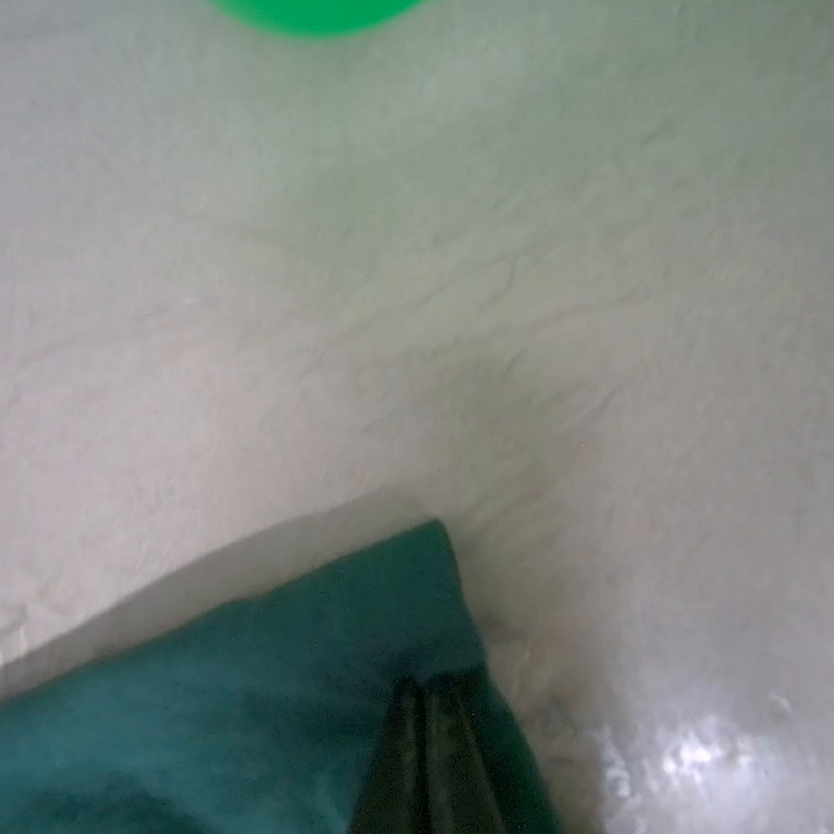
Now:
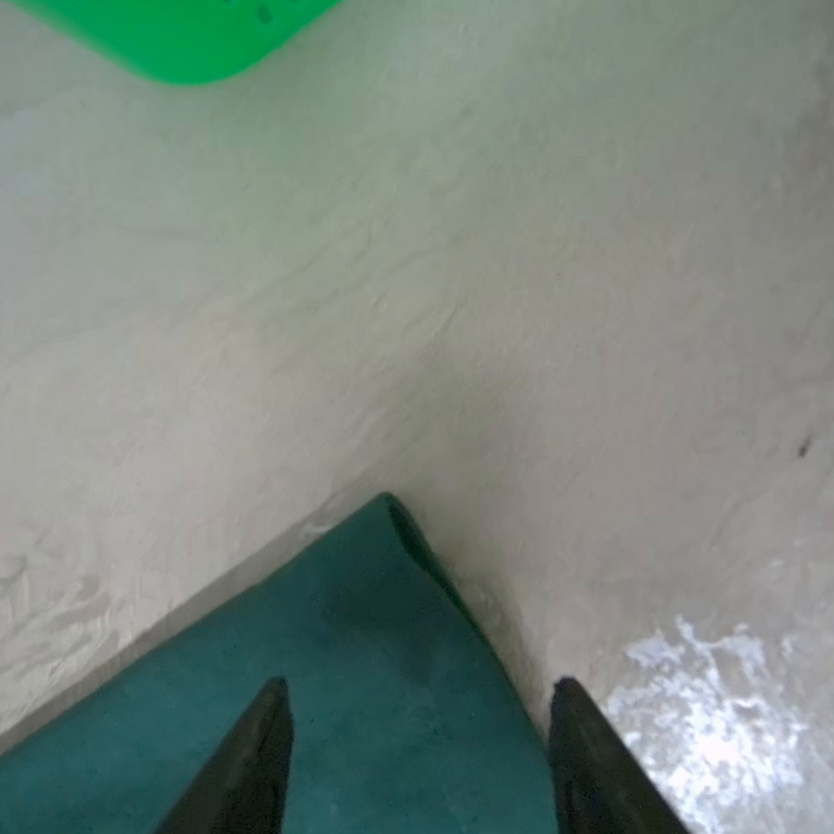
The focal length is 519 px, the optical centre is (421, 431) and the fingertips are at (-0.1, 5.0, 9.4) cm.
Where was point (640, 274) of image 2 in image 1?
out of view
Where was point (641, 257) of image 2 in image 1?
out of view
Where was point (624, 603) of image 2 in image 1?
[784, 789]
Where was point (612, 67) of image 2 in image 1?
out of view
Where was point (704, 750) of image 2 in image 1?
out of view
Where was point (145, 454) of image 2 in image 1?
[186, 506]
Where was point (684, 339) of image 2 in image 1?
out of view
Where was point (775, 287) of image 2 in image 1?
out of view
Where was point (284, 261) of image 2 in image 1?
[394, 290]
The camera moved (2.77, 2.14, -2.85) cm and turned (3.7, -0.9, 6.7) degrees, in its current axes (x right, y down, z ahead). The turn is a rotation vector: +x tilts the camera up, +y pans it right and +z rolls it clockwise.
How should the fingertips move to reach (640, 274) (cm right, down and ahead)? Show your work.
Match in image 1: out of view, so can't triangulate
Depth ≈ 11.5 cm
Right of the camera ≈ 4.9 cm
Down from the camera ≈ -3.3 cm
Offset = (right, down, depth) - fingertips = (4.9, -3.3, 11.5) - (-0.1, 5.0, 9.4) = (5.0, -8.3, 2.1) cm
Between the fingers? no
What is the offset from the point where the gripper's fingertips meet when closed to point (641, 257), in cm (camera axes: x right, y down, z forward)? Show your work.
Match in image 1: out of view, so can't triangulate
Depth ≈ 11.4 cm
Right of the camera ≈ 4.9 cm
Down from the camera ≈ -3.6 cm
Offset = (right, down, depth) - fingertips = (4.9, -3.6, 11.4) - (-0.1, 5.0, 9.4) = (5.0, -8.6, 2.0) cm
Between the fingers? no
